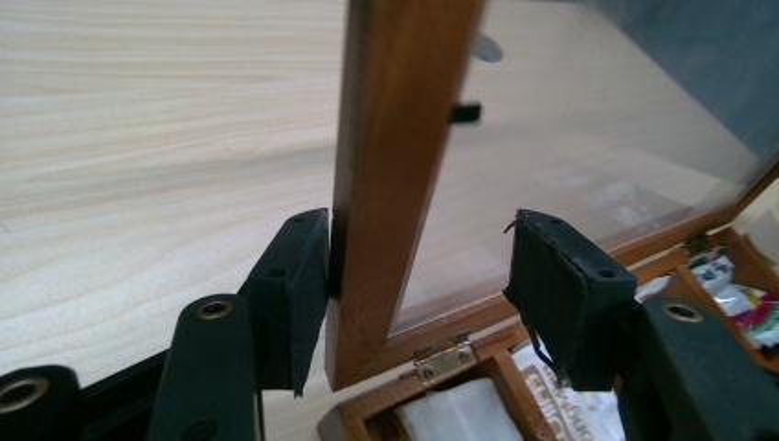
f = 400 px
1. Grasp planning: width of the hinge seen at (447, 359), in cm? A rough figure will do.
1 cm
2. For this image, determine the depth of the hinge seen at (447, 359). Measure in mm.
146 mm
